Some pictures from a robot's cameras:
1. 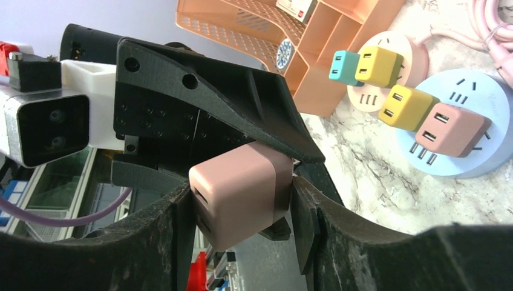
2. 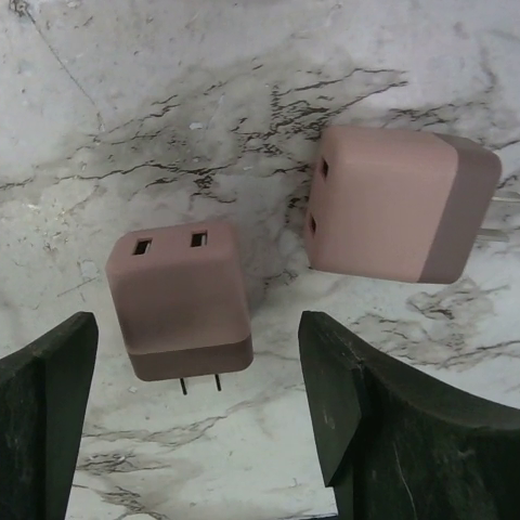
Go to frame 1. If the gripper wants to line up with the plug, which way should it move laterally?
Right

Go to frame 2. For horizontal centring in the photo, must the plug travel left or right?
Right

